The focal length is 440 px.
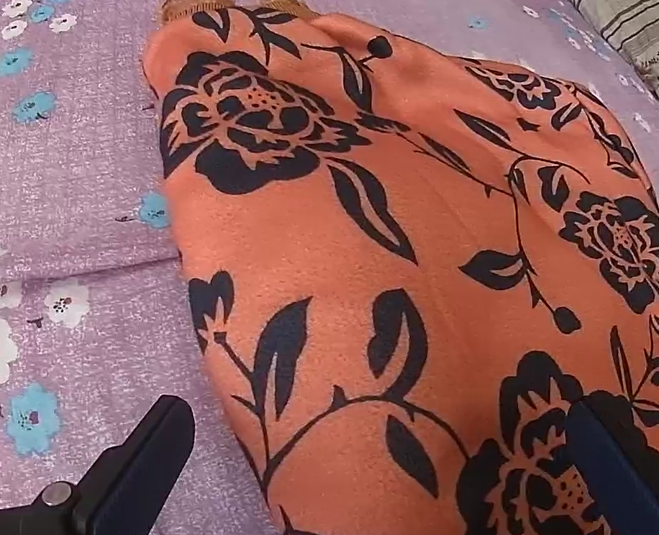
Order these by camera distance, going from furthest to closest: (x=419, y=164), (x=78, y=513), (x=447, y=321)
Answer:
(x=419, y=164) → (x=447, y=321) → (x=78, y=513)

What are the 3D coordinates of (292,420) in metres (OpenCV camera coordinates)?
(-0.009, 0.035, 0.097)

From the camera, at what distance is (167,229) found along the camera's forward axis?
0.16m

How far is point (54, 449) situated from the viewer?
11.2 cm

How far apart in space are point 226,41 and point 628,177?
0.672ft

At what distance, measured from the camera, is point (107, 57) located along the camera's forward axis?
197 millimetres

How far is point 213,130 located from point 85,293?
73 mm

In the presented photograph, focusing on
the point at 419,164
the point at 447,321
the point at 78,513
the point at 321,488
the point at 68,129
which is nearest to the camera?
the point at 78,513

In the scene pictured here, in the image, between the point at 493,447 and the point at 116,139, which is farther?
the point at 116,139

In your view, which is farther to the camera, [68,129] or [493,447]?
[68,129]

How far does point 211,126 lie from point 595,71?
0.43m

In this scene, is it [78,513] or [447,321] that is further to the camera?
[447,321]

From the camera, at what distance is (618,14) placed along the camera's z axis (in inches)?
17.93

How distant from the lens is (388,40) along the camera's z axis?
0.18 meters

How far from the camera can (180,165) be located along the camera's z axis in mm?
126

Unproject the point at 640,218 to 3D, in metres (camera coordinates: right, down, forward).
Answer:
(0.156, -0.026, 0.182)

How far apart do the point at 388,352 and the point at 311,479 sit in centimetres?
3.4

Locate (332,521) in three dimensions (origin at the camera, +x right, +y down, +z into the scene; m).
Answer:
(0.000, 0.056, 0.086)

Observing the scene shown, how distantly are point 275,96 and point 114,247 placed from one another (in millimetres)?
80

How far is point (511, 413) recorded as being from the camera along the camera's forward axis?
0.11m

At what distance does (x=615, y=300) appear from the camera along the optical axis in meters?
0.15

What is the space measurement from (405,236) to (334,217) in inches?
0.80

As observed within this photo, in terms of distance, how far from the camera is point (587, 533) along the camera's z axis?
3.59 inches
